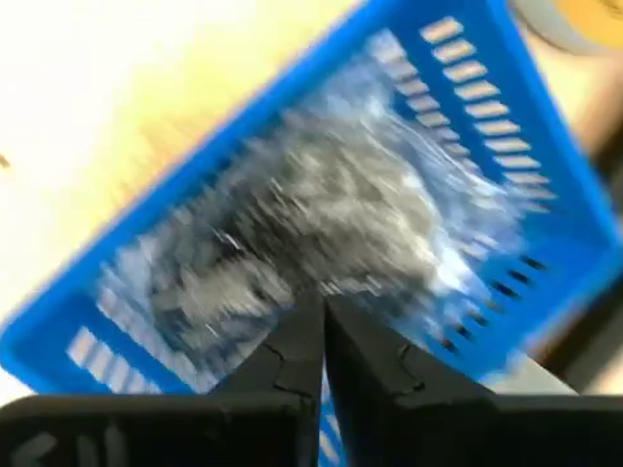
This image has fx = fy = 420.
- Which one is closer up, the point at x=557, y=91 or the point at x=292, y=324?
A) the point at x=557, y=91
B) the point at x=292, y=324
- B
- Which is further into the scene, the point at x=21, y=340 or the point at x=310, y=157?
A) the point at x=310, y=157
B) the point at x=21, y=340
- A
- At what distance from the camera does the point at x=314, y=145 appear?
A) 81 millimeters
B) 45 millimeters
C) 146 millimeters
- C
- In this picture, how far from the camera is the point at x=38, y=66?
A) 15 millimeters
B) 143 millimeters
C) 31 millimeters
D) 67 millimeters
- B
